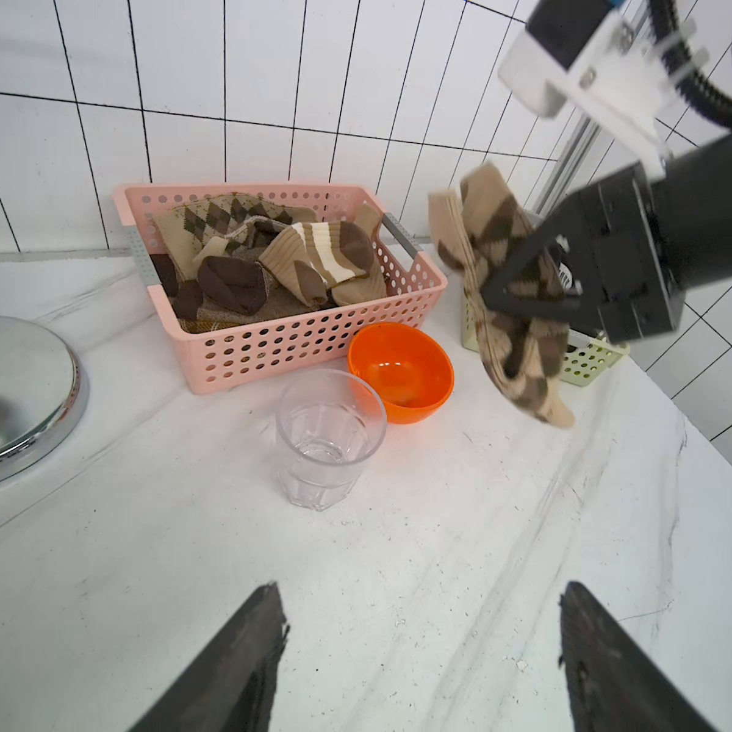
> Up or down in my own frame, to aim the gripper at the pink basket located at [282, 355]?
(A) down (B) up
A
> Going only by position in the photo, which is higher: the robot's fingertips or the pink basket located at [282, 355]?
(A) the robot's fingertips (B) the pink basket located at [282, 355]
B
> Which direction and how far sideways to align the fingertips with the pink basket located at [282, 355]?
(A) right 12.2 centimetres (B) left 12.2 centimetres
B
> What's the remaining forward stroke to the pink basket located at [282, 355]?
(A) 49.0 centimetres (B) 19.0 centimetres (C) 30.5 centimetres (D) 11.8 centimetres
C
